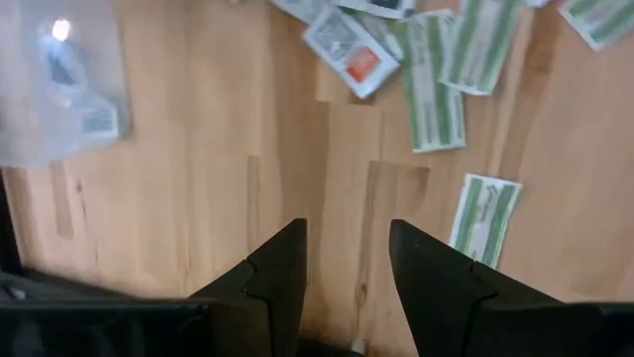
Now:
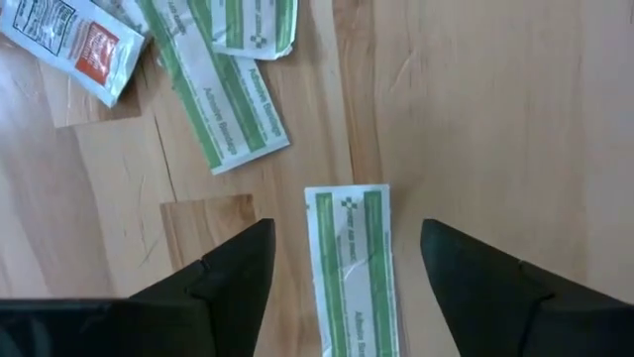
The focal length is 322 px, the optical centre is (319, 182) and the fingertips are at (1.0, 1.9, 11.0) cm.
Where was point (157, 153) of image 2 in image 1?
[378, 130]
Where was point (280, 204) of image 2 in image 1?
[447, 179]
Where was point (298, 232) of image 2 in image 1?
[452, 198]
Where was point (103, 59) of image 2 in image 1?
[366, 69]
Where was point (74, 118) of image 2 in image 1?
[331, 98]
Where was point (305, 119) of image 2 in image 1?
[480, 134]
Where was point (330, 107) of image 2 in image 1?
[498, 130]
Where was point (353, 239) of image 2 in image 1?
[487, 209]
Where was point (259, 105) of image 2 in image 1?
[454, 119]
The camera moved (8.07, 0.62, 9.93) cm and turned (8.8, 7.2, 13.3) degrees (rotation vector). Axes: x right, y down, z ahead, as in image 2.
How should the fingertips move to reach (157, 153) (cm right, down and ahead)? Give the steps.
Match in image 1: (378, 130)
Lens distortion: small
Corrected for the turn = (378, 130) rotated by (-8.8, -7.2, -13.3) degrees = (329, 173)
Shift in x = 329 - 157 = 172 px
Pixels from centre = 329 - 319 = 10 px
Depth = (focal length * move right - pixels from centre * move ahead) / shift = (322 * 8.07 - 10 * 9.93) / 172 = (2598.54 - 99.3) / 172 = 2499.24 / 172 = 14.5 cm
Right of the camera = (x - centre x) * depth / focal length = (157 - 319) * 14.5 / 322 = -7.3 cm
Down from the camera = (y - centre y) * depth / focal length = (153 - 182) * 14.5 / 322 = -1.3 cm
Offset = (right, down, depth) - fingertips = (-7.3, -1.3, 14.5) - (1.0, 1.9, 11.0) = (-8.3, -3.2, 3.5) cm
Would the fingertips close on that exact spot? no
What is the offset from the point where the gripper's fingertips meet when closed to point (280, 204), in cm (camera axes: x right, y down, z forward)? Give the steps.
Match in image 1: (447, 179)
Lens distortion: small
Corrected for the turn = (447, 179) rotated by (-8.8, -7.2, -13.3) degrees = (404, 204)
Shift in x = 404 - 280 = 124 px
Pixels from centre = 404 - 319 = 85 px
Depth = (focal length * move right - pixels from centre * move ahead) / shift = (322 * 8.07 - 85 * 9.93) / 124 = (2598.54 - 844.05) / 124 = 1754.49 / 124 = 14.1 cm
Right of the camera = (x - centre x) * depth / focal length = (280 - 319) * 14.1 / 322 = -1.7 cm
Down from the camera = (y - centre y) * depth / focal length = (204 - 182) * 14.1 / 322 = 1.0 cm
Offset = (right, down, depth) - fingertips = (-1.7, 1.0, 14.1) - (1.0, 1.9, 11.0) = (-2.7, -0.9, 3.1) cm
Would the fingertips close on that exact spot? no
